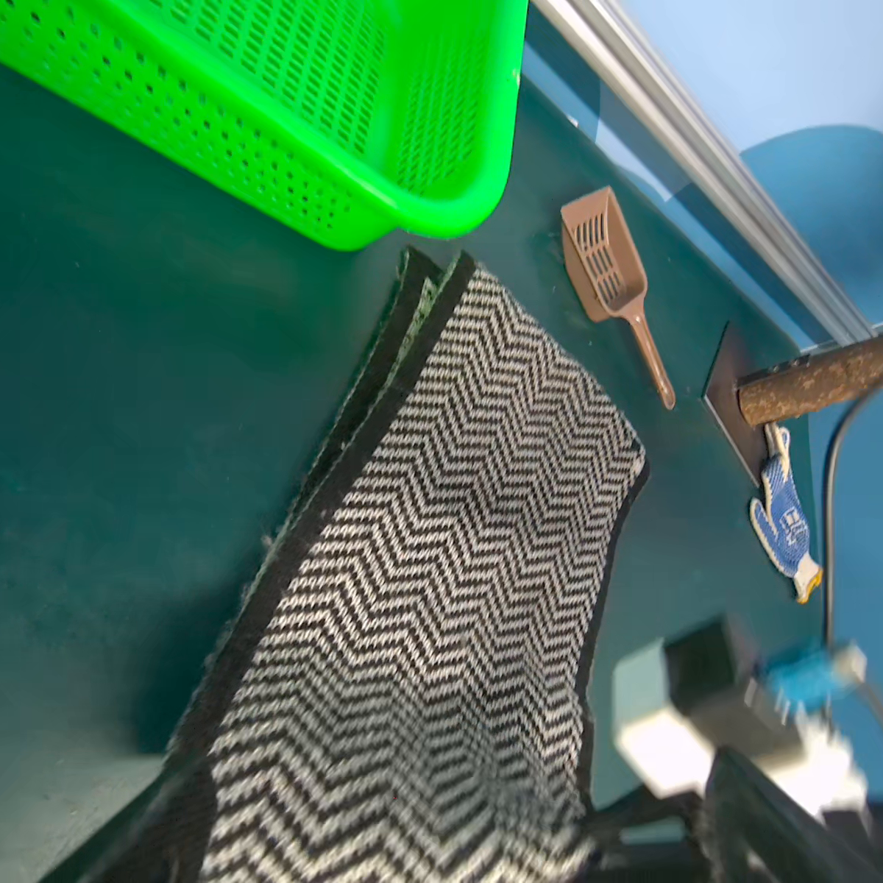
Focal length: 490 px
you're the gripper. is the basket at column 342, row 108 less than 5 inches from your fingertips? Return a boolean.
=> false
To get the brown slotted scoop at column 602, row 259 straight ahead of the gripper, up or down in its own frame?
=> up
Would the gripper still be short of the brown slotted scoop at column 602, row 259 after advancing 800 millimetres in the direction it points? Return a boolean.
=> false
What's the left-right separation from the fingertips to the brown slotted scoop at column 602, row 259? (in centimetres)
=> right by 12.7 centimetres
